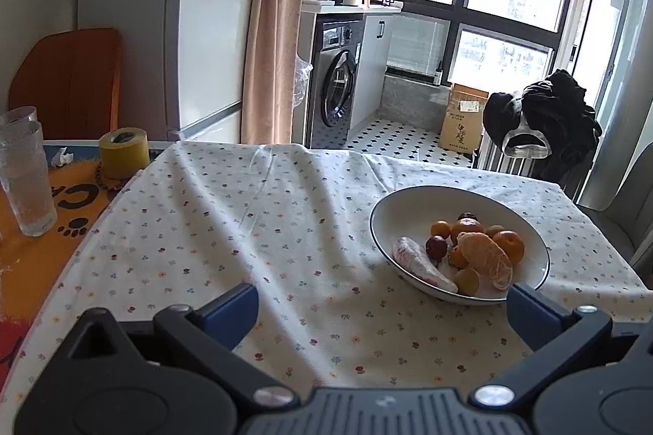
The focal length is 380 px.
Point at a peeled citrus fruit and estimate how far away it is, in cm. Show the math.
Location: (487, 256)
Edge pixels: (475, 271), (499, 246)
Size in pixels = sqrt((499 - 475)^2 + (271 - 246)^2) = 35 px
Real size ≈ 3.7 cm
Distance from the camera = focal length * real size / size in pixels = 380 * 3.7 / 35 = 40.2 cm
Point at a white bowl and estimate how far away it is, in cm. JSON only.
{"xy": [388, 219], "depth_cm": 43.5}
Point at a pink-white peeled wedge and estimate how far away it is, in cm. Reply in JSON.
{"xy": [419, 264], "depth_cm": 36.3}
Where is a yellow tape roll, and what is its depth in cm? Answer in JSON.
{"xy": [125, 153], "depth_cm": 44.1}
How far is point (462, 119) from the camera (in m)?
2.57
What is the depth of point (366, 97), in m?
2.62
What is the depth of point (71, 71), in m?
0.79
